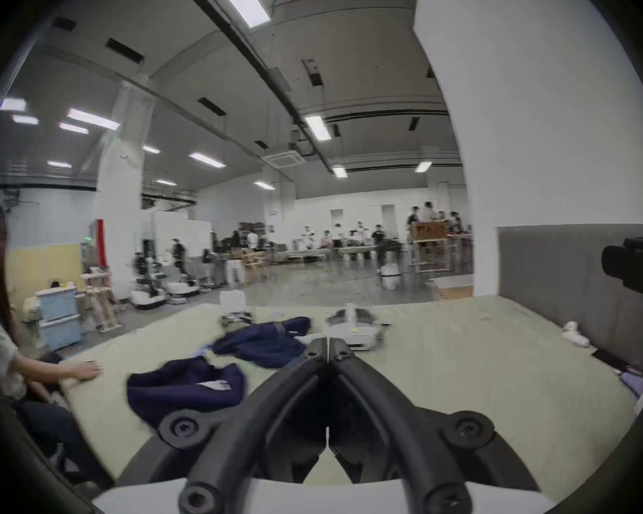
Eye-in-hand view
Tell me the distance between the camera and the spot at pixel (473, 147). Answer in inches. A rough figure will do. about 43 inches
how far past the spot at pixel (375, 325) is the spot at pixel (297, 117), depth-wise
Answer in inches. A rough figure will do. about 130 inches
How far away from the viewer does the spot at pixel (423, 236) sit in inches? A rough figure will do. about 162 inches
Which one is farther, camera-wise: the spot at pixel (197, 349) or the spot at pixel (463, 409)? the spot at pixel (197, 349)
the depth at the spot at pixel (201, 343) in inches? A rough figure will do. about 29 inches
